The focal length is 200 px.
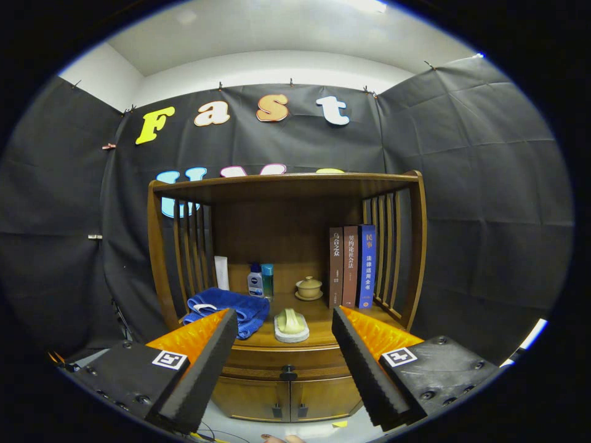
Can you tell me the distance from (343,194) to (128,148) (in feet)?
4.626

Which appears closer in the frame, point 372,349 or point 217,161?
point 372,349

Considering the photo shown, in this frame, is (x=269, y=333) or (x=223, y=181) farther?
(x=269, y=333)

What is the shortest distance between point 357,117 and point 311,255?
3.495 ft

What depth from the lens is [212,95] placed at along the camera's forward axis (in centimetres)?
104.8

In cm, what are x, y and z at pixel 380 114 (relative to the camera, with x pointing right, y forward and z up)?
(60.3, 113.3, 86.8)

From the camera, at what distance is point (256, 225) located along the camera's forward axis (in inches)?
27.31

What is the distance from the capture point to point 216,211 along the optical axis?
0.696 meters

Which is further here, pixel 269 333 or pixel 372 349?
pixel 269 333

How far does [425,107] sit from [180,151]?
1.472m

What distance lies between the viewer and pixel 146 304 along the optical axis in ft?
3.078

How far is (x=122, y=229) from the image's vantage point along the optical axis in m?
0.911

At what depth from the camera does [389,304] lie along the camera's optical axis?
1.461ft

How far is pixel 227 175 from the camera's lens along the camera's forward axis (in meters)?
1.018

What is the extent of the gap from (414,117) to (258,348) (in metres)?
1.390

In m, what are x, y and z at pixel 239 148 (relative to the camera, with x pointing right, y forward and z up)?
(-0.310, 1.034, 0.474)

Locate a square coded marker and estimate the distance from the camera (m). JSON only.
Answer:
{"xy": [169, 360], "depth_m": 0.052}

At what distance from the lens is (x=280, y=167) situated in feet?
3.422

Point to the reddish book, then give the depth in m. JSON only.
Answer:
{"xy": [350, 266], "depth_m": 0.521}
